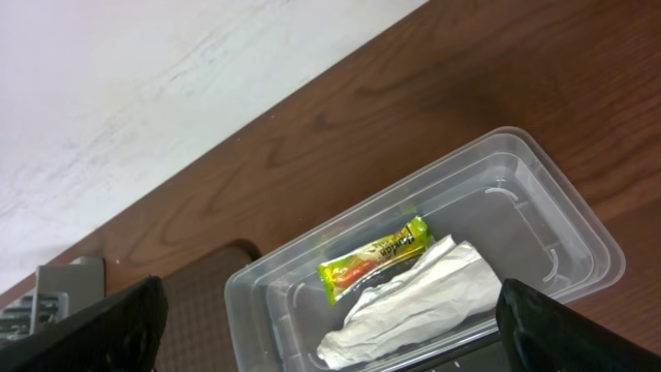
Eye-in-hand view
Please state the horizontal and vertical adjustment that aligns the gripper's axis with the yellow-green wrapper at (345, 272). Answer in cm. 1.8 cm right / 16.8 cm down.
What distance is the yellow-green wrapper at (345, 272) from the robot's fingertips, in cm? 27.9 cm.
